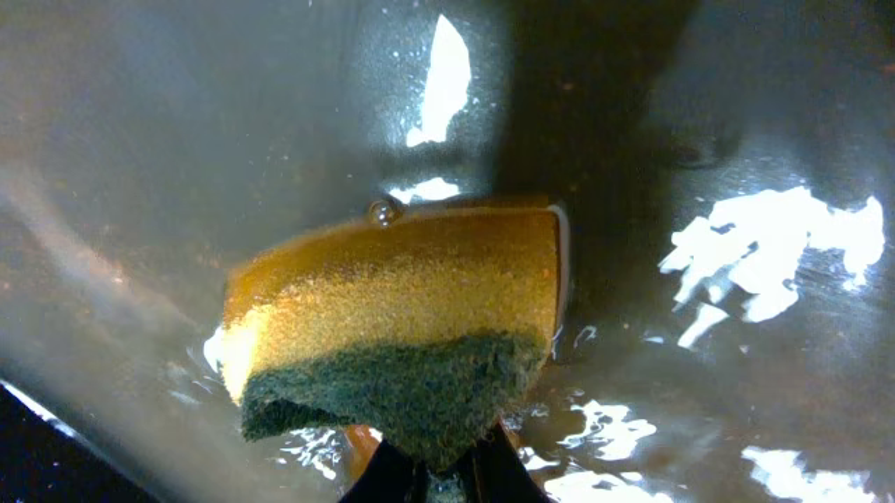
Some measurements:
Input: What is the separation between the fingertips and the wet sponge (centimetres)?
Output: 3.4
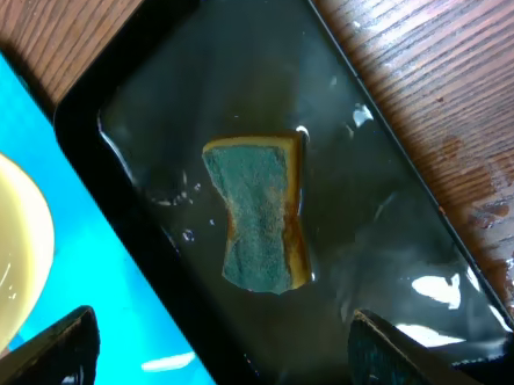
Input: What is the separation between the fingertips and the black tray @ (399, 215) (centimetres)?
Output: 14.8
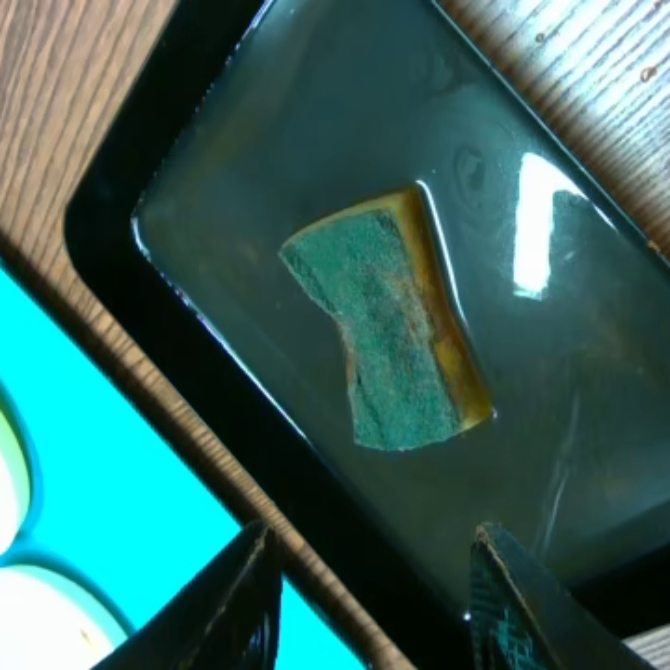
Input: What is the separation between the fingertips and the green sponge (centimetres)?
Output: 13.7
